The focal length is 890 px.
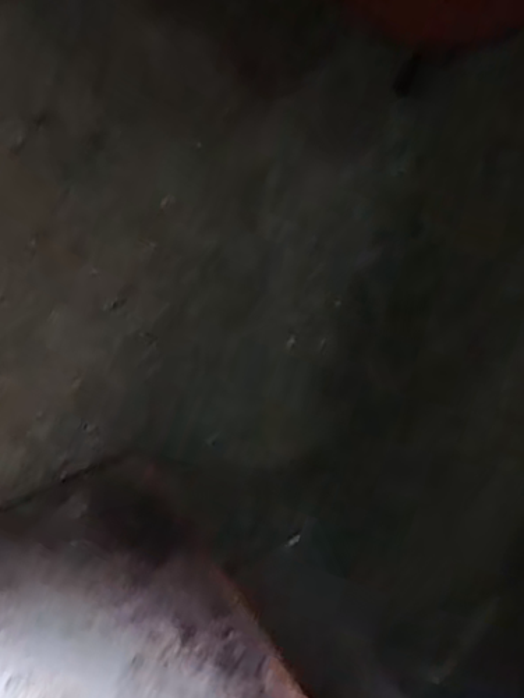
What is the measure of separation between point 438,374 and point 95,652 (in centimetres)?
44.4

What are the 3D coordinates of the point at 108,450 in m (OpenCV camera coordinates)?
(-0.104, 0.069, 0.594)

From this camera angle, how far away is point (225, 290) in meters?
0.60

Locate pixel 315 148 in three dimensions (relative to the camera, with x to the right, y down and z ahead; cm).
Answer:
(3.2, -12.1, 55.6)

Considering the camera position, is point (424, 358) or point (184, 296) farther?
point (424, 358)

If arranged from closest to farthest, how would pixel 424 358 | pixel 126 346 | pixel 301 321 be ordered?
1. pixel 126 346
2. pixel 301 321
3. pixel 424 358

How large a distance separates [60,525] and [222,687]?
153mm

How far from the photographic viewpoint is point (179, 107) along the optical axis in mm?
507

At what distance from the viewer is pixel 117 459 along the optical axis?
23.55 inches

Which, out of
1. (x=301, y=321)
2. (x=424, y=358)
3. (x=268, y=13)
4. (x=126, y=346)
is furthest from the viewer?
(x=424, y=358)

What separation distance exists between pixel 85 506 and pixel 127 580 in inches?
2.26

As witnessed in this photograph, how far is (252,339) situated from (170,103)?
19.4cm

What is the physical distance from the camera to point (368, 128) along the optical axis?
0.55 meters

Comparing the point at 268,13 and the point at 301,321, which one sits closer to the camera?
the point at 268,13

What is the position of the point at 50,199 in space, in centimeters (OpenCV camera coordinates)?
(-11.2, -7.9, 47.9)

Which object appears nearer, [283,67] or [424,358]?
[283,67]

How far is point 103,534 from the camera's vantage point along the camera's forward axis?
56.8cm

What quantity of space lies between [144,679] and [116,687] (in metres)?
0.02

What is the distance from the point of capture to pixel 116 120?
1.608 ft

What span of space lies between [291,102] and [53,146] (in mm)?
144

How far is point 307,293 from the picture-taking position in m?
0.62

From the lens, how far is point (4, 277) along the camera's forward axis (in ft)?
1.61

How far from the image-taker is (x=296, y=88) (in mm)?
521
